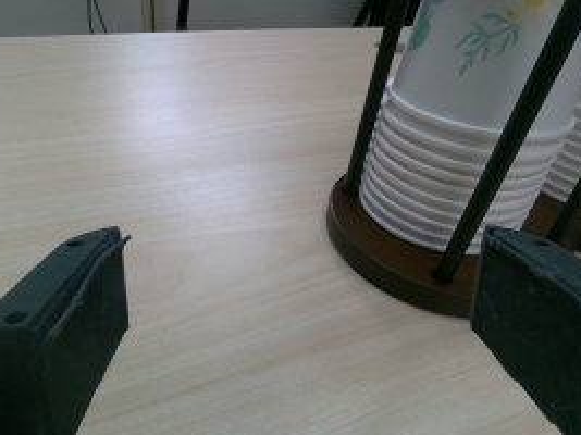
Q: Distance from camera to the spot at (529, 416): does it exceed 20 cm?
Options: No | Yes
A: No
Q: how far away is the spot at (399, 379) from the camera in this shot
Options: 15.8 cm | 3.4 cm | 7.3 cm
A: 15.8 cm
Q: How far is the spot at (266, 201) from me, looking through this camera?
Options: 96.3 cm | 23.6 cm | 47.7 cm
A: 23.6 cm
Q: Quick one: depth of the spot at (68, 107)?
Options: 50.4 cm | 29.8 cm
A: 29.8 cm
